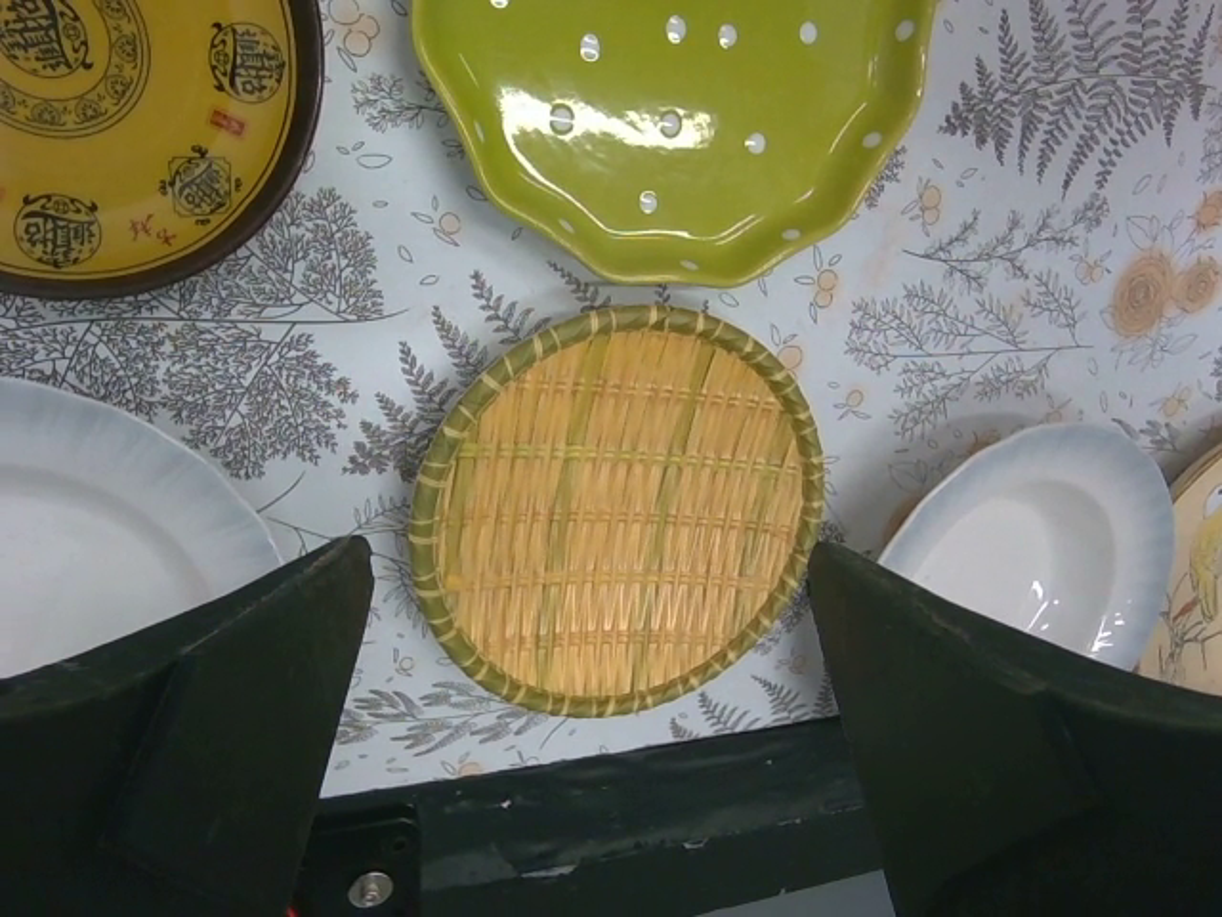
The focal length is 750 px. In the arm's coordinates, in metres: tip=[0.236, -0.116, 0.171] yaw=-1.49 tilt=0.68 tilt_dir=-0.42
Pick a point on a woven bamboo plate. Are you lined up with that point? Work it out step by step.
Woven bamboo plate: pixel (617, 507)
Going straight down, the gripper lands at: (459, 414)
Gap right in the image ≈ 0.066 m
Gap up in the image ≈ -0.048 m
Image right, in the arm's axes = (cos(yaw), sin(yaw)) = (cos(-1.49), sin(-1.49)) = (0.081, -0.997)
Image up, in the arm's axes = (-sin(yaw), cos(yaw)) = (0.997, 0.081)
Move = gap right × image right + gap up × image up = 0.066 × (0.081, -0.997) + (-0.048) × (0.997, 0.081) = (-0.043, -0.070) m
Goal = tip + move = (0.236, -0.116) + (-0.043, -0.070) = (0.193, -0.186) m
Length of the move = √((-0.043)² + (-0.070)²) = 0.082 m
Lined up (within 0.02 m)? 0.082 ≥ 0.02, so no
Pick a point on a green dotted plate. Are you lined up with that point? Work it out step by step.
Green dotted plate: pixel (690, 142)
Going straight down, the gripper lands at: (459, 414)
Gap right in the image ≈ 0.091 m
Gap up in the image ≈ 0.095 m
Image right, in the arm's axes = (cos(yaw), sin(yaw)) = (cos(-1.49), sin(-1.49)) = (0.081, -0.997)
Image up, in the arm's axes = (-sin(yaw), cos(yaw)) = (0.997, 0.081)
Move = gap right × image right + gap up × image up = 0.091 × (0.081, -0.997) + 0.095 × (0.997, 0.081) = (0.102, -0.083) m
Goal = tip + move = (0.236, -0.116) + (0.102, -0.083) = (0.338, -0.199) m
Length of the move = √(0.102² + (-0.083)²) = 0.132 m
Lined up (within 0.02 m)? 0.132 ≥ 0.02, so no
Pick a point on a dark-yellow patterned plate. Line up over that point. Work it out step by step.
Dark-yellow patterned plate: pixel (159, 119)
Going straight down, the gripper lands at: (459, 414)
Gap right in the image ≈ -0.085 m
Gap up in the image ≈ 0.096 m
Image right, in the arm's axes = (cos(yaw), sin(yaw)) = (cos(-1.49), sin(-1.49)) = (0.081, -0.997)
Image up, in the arm's axes = (-sin(yaw), cos(yaw)) = (0.997, 0.081)
Move = gap right × image right + gap up × image up = -0.085 × (0.081, -0.997) + 0.096 × (0.997, 0.081) = (0.089, 0.093) m
Goal = tip + move = (0.236, -0.116) + (0.089, 0.093) = (0.325, -0.023) m
Length of the move = √(0.089² + 0.093²) = 0.129 m
Lined up already (within 0.02 m)? 0.129 ≥ 0.02, so no
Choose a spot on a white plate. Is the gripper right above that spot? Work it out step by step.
White plate: pixel (125, 533)
Going straight down, the gripper lands at: (459, 414)
Gap right in the image ≈ -0.115 m
Gap up in the image ≈ -0.037 m
Image right, in the arm's axes = (cos(yaw), sin(yaw)) = (cos(-1.49), sin(-1.49)) = (0.081, -0.997)
Image up, in the arm's axes = (-sin(yaw), cos(yaw)) = (0.997, 0.081)
Move = gap right × image right + gap up × image up = -0.115 × (0.081, -0.997) + (-0.037) × (0.997, 0.081) = (-0.046, 0.112) m
Goal = tip + move = (0.236, -0.116) + (-0.046, 0.112) = (0.190, -0.004) m
Length of the move = √((-0.046)² + 0.112²) = 0.121 m
Lined up (within 0.02 m)? 0.121 ≥ 0.02, so no
